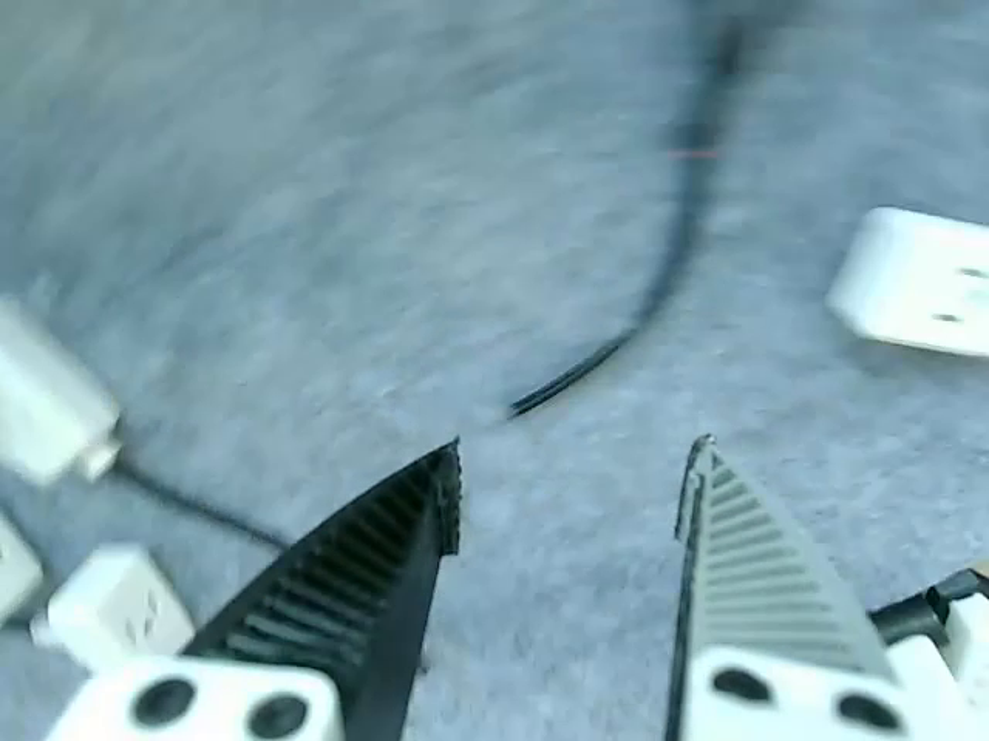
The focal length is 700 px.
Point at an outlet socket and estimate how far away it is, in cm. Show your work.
Position in the image: (920, 277)
Edges: (904, 344), (926, 214)
Apparent size = sqrt((926 - 904)^2 + (344 - 214)^2) = 132 px
Actual size ≈ 3.5 cm
Depth = focal length * actual size / apparent size = 700 * 3.5 / 132 = 18.6 cm
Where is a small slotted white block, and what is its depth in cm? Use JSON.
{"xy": [115, 609], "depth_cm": 24.0}
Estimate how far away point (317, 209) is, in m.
0.196
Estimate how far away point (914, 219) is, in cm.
18.3
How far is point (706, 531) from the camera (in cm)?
10.2
